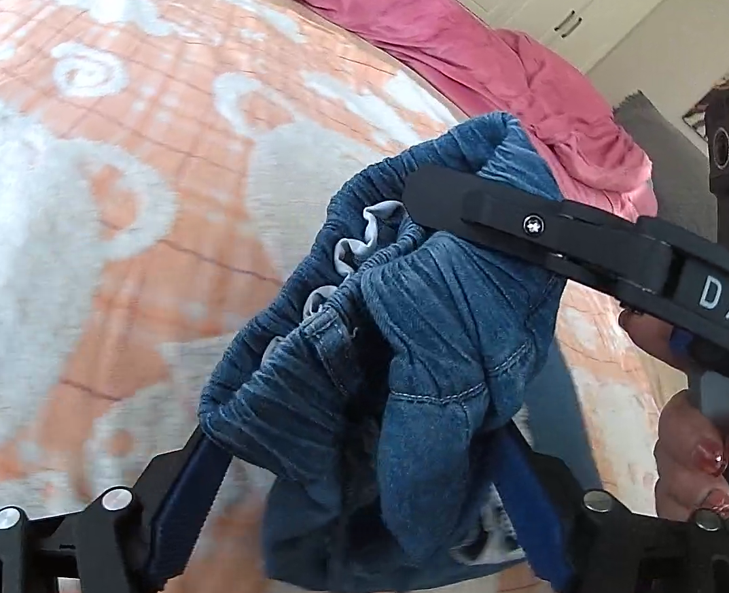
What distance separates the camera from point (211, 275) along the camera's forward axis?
0.194 m

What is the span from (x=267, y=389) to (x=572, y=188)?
1.003 m

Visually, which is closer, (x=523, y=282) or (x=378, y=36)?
(x=523, y=282)

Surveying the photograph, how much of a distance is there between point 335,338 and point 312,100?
1.168 feet

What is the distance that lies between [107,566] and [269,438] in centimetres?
5.6

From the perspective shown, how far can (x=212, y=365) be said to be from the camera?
169 mm

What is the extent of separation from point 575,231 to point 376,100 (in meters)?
0.475

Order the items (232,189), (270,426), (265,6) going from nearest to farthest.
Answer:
(270,426) → (232,189) → (265,6)

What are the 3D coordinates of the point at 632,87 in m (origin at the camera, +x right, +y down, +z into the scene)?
(1.746, -1.375, 2.052)

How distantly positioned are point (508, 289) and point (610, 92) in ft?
9.991

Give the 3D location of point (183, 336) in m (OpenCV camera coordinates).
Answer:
(-0.078, 0.017, 0.167)

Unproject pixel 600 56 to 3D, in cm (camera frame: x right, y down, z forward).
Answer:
(171.8, -176.6, 231.6)

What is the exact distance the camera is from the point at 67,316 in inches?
5.38

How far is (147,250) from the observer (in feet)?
0.582

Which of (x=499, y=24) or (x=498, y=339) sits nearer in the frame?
(x=498, y=339)

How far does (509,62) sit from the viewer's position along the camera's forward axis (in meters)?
0.863

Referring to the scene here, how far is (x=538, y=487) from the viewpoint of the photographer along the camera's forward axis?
3.13 inches

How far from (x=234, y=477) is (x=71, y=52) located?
312 millimetres

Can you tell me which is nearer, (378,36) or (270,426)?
(270,426)

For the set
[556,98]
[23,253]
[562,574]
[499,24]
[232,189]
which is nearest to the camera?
[562,574]

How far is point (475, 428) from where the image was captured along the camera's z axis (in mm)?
103

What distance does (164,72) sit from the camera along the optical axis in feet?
0.872

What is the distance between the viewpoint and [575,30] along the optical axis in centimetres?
220.0
